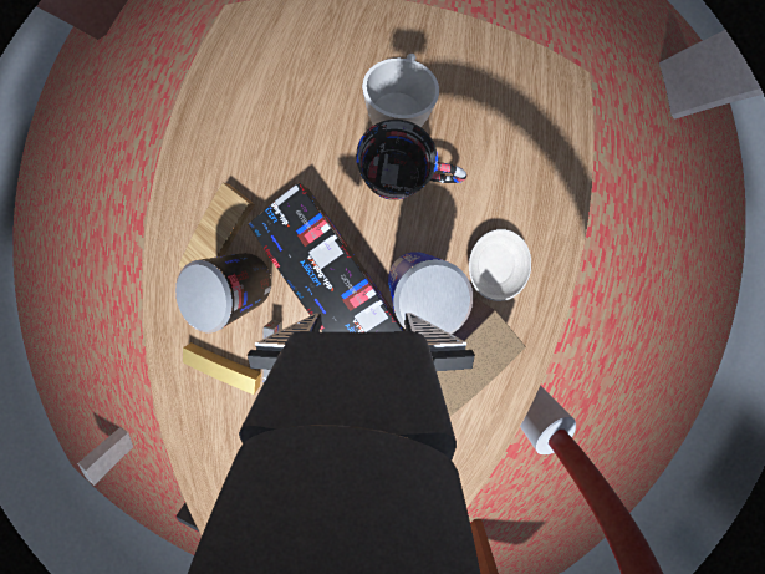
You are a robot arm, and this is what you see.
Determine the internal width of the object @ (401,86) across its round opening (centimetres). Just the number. 7
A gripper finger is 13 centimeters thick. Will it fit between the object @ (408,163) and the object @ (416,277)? no
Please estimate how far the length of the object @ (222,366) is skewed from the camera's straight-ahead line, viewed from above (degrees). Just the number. 69
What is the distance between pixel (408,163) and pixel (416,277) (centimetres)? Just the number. 17
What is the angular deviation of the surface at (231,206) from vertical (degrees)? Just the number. 90
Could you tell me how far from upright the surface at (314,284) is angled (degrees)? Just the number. 90
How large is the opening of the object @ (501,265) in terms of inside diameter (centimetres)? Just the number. 8
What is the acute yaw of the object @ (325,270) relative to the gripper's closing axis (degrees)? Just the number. 56
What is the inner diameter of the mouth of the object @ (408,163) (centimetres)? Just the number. 7
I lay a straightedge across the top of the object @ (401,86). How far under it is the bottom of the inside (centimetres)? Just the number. 7
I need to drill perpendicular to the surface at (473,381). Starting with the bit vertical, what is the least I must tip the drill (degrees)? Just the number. 0
